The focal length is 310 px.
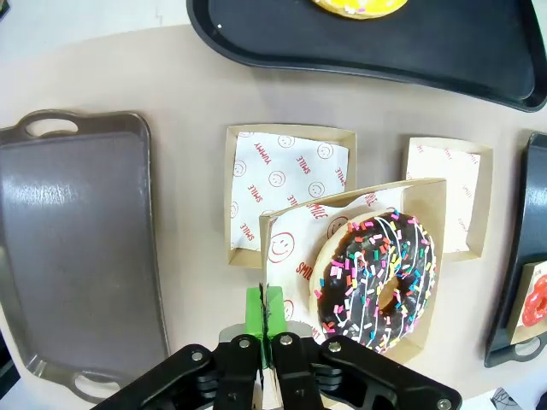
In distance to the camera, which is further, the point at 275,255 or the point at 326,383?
the point at 275,255

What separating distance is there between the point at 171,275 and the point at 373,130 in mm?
289

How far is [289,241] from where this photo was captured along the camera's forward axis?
15.2 centimetres

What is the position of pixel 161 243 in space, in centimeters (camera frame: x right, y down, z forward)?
(-12.9, 3.9, 34.1)

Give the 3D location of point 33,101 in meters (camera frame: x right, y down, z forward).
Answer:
(-0.313, -0.141, 0.300)

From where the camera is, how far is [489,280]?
0.376 meters

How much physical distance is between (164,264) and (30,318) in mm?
270

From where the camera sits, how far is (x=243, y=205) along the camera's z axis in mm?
337

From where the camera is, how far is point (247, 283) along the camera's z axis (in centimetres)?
35.5

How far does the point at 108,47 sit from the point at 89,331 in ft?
1.229

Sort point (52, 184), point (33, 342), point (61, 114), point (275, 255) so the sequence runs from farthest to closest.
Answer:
point (33, 342), point (52, 184), point (61, 114), point (275, 255)

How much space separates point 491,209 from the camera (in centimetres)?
35.5

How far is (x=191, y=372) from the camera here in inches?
3.50

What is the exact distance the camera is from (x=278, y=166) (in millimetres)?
329

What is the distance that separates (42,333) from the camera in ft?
1.173

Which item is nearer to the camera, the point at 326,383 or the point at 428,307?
the point at 326,383

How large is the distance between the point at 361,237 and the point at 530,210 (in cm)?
39.7
